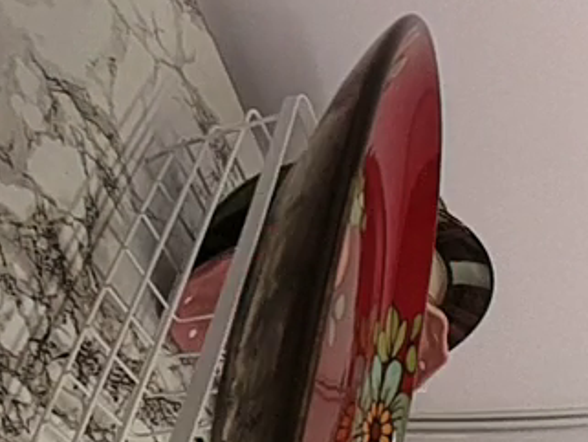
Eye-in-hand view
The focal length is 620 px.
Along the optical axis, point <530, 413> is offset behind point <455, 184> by thirty-five centimetres.
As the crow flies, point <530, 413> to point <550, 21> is seventy-four centimetres.
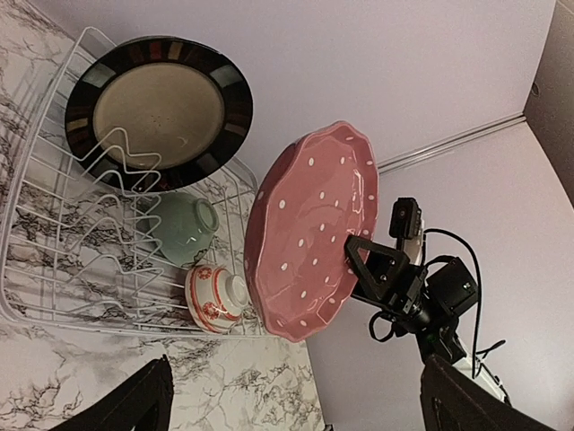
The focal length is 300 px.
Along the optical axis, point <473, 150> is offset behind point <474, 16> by thirty-nine centimetres.
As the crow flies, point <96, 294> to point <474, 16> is eighty-two centimetres.
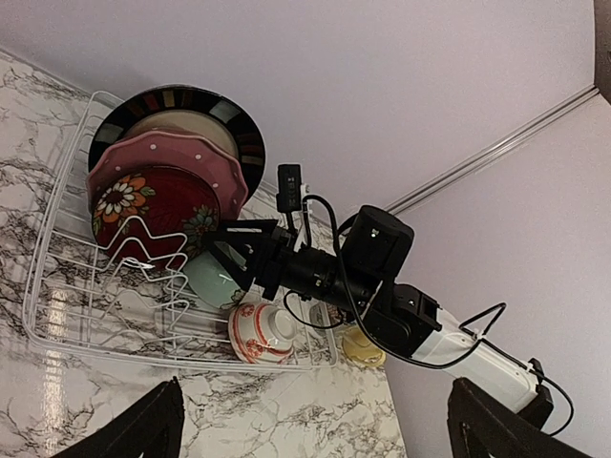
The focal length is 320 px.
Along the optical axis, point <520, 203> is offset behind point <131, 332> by forty centimetres.
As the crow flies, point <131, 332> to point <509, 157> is ninety-seven centimetres.
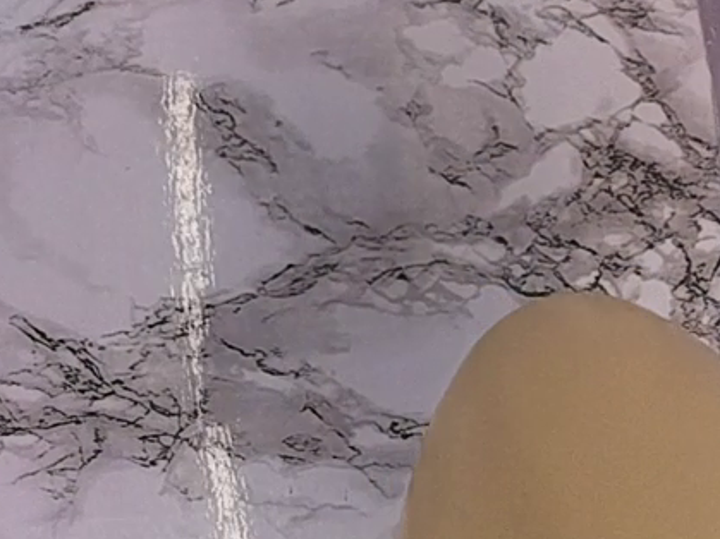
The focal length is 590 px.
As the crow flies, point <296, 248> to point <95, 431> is ten centimetres.
